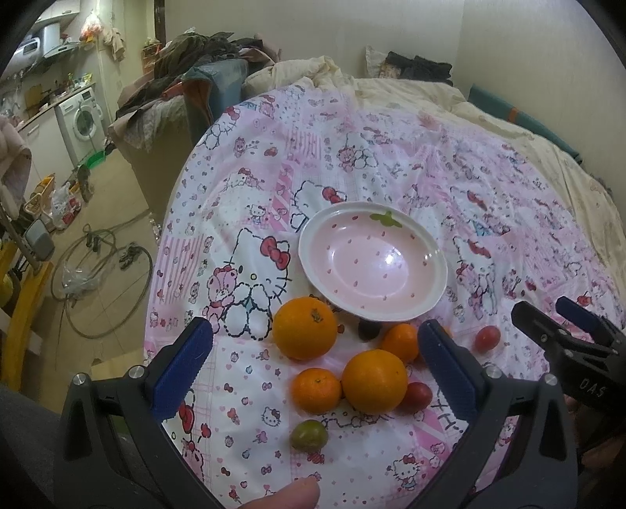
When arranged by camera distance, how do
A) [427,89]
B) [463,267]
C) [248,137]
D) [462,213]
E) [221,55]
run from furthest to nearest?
[427,89] → [221,55] → [248,137] → [462,213] → [463,267]

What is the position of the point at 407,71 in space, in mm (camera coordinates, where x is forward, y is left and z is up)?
(1123, -588, 1136)

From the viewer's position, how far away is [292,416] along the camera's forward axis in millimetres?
180

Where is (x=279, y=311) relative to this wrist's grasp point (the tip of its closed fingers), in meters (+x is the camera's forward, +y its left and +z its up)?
(0.095, 0.034, -0.023)

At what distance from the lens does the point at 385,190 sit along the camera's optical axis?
406 millimetres

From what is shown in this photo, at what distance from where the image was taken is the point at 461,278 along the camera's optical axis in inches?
11.41

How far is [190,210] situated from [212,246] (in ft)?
0.340

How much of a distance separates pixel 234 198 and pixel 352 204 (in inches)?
7.04

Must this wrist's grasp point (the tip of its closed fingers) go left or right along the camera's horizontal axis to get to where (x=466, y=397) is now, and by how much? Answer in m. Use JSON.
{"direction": "right", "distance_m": 0.050}

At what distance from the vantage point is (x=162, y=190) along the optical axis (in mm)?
747

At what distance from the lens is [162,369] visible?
0.206 feet

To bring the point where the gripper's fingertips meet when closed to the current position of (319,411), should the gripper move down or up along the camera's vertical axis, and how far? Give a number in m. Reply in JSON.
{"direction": "down", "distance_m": 0.102}

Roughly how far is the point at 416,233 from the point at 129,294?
1023 mm

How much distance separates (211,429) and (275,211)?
0.288 meters

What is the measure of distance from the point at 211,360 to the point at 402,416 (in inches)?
7.62

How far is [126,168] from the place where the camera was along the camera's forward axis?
1388mm

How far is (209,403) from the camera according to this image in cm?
17.1

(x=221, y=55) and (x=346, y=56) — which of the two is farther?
(x=346, y=56)

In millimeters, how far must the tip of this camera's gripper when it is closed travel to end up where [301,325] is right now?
81

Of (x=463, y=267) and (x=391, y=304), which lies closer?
(x=391, y=304)

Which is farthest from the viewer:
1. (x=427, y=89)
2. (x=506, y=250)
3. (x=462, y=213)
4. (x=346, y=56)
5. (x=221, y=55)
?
(x=346, y=56)

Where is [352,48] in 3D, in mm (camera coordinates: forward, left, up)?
(1173, -254, 1350)

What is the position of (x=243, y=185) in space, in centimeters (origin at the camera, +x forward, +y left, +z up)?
(36.0, 11.1, 10.4)

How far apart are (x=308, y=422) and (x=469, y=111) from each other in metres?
1.420

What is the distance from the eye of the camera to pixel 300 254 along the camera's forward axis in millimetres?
285

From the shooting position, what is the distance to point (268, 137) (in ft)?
1.537

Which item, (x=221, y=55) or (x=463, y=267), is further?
(x=221, y=55)
